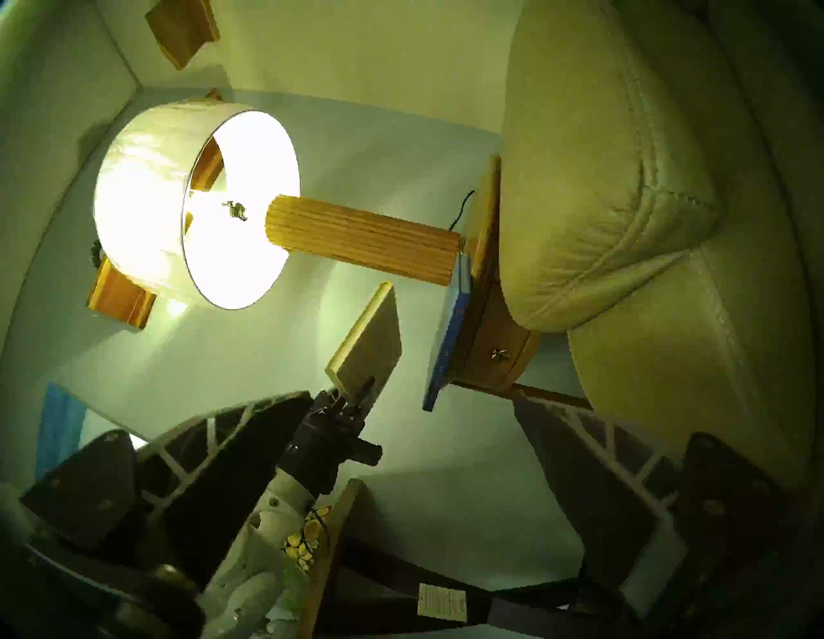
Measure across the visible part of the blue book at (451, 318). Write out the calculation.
True size ≈ 24.0 cm
Endpoints: (427, 411), (468, 256)
Size in pixels = √((468 - 427)² + (411 - 256)²) = 160 px
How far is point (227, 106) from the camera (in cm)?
53.9
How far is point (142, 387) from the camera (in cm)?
90.5
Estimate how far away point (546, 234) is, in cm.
17.5
